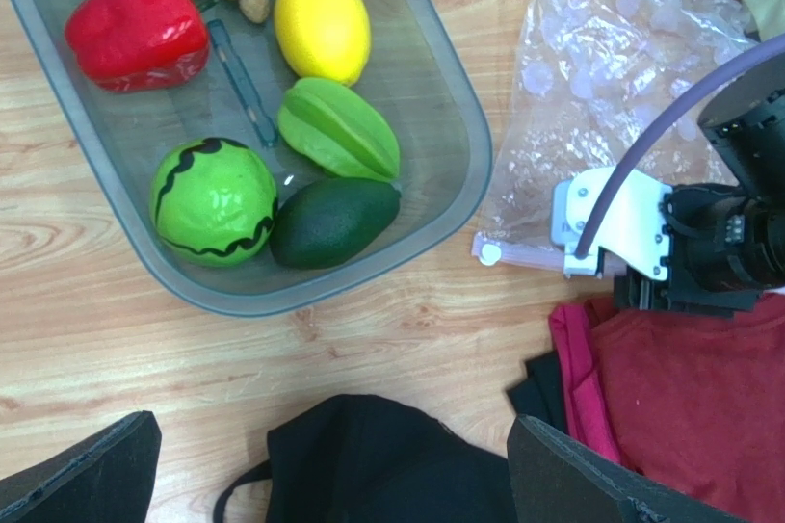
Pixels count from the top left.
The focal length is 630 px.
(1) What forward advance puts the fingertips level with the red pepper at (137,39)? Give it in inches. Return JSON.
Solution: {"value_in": 12.9}
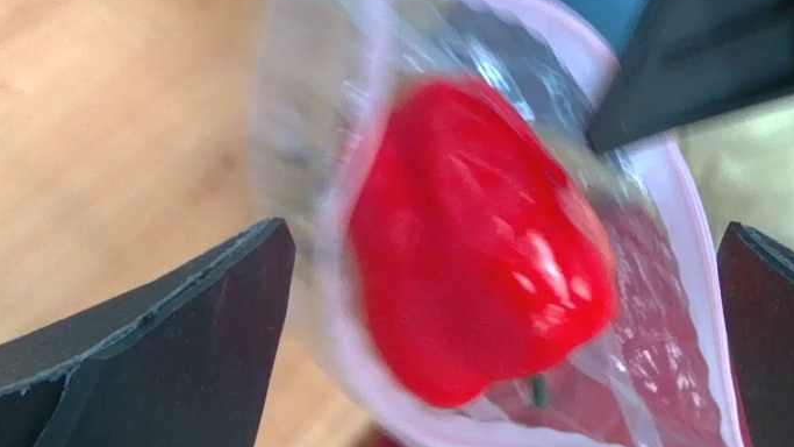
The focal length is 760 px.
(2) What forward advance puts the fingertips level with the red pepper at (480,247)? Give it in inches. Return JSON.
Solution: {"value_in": 1.1}
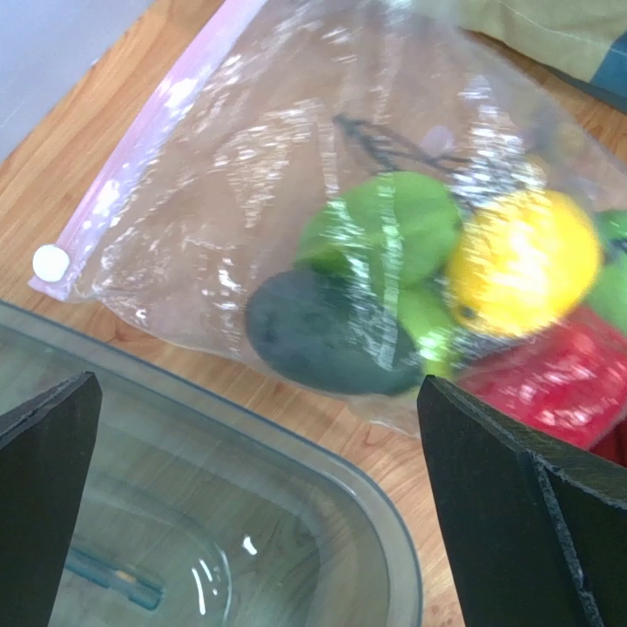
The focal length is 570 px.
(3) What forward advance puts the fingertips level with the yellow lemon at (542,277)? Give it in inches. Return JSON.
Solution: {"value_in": 4.0}
